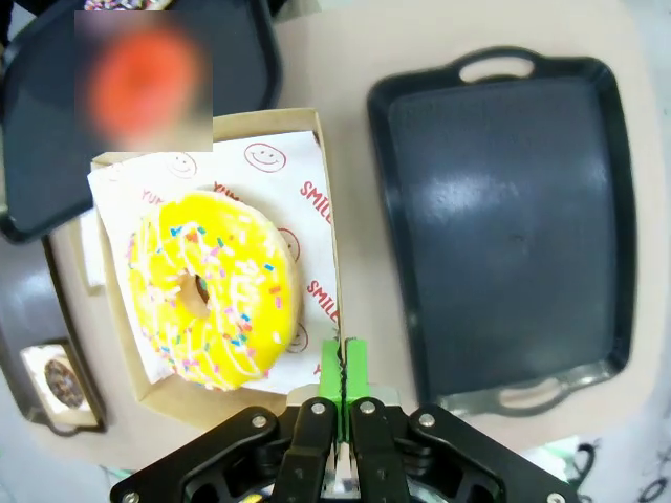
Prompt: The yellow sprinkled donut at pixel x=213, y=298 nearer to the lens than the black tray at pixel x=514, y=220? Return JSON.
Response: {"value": true}

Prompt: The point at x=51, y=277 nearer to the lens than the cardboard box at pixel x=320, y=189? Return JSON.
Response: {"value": false}

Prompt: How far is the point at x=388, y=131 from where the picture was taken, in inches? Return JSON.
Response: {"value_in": 14.6}

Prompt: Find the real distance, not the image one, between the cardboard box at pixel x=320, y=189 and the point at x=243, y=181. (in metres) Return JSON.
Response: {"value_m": 0.030}

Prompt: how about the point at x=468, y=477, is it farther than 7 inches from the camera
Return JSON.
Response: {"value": false}

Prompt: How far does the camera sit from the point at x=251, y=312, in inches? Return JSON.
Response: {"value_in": 5.5}

